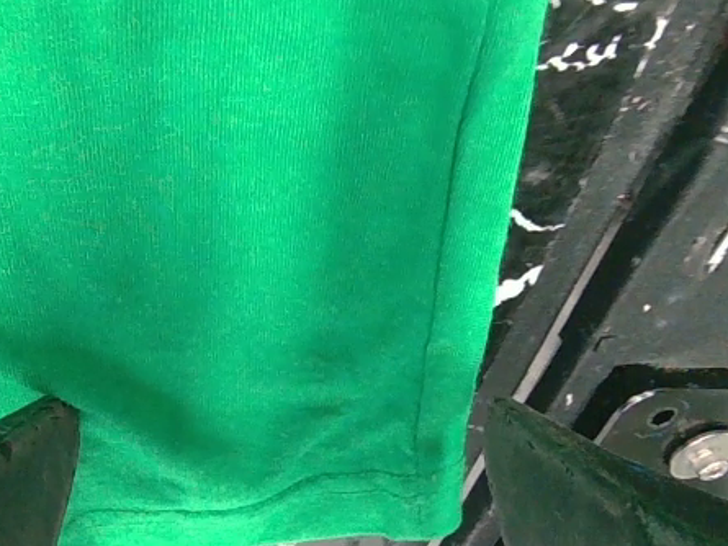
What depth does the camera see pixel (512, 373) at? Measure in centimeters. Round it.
18 centimeters.
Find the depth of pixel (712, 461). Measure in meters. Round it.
Its depth is about 0.22 meters.
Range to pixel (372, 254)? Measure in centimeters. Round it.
Somewhere near 13 centimeters.
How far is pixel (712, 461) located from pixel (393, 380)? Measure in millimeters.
About 128 millimeters apart.
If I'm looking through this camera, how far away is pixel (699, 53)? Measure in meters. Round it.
The depth is 0.14 meters.
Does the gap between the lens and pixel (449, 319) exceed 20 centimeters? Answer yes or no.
No.
